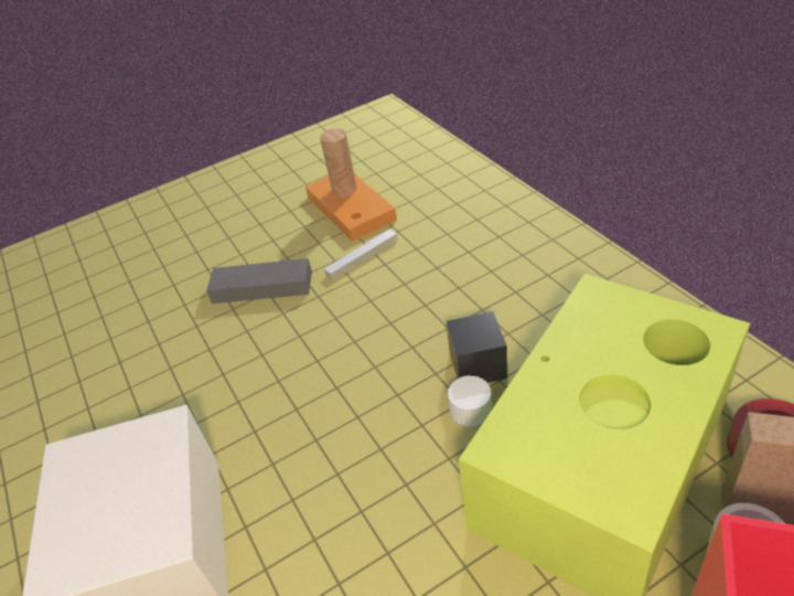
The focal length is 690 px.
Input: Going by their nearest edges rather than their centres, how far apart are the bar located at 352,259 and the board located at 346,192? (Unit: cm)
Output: 1.7 centimeters
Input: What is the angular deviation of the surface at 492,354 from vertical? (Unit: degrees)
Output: 1°
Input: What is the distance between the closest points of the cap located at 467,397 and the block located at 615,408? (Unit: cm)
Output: 2.7 centimeters
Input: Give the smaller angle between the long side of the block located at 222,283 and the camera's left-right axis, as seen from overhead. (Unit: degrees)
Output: 0°
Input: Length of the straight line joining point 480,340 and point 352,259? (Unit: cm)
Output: 16.6 centimeters
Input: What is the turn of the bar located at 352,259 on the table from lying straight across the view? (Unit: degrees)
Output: 39°
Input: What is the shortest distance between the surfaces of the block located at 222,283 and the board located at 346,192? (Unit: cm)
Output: 4.9 centimeters
